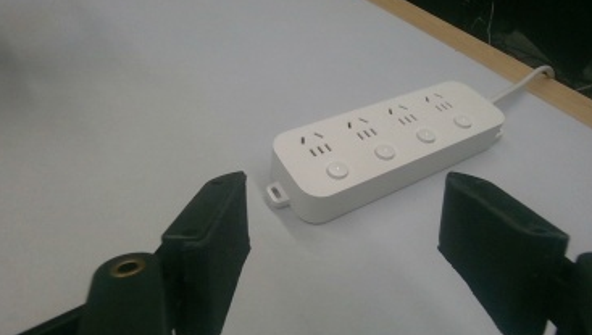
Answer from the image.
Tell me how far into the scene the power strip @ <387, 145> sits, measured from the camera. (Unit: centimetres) Maybe 25.7 cm.
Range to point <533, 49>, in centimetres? Roughly 151.7 cm from the viewpoint.
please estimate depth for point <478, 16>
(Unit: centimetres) Around 156.7 cm.
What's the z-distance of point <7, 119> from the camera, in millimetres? Depth: 294 mm.
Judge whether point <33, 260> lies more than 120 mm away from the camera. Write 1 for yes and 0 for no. 1
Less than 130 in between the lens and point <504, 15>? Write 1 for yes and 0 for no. 1
